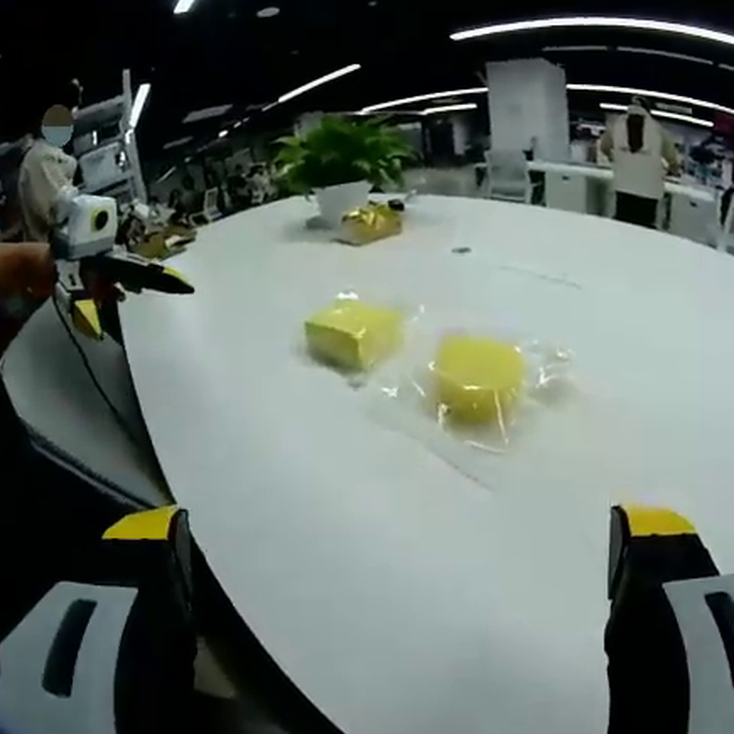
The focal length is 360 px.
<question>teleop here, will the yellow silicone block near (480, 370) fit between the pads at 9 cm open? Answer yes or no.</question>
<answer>yes</answer>
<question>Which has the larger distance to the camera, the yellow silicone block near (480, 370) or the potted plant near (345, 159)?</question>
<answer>the potted plant</answer>
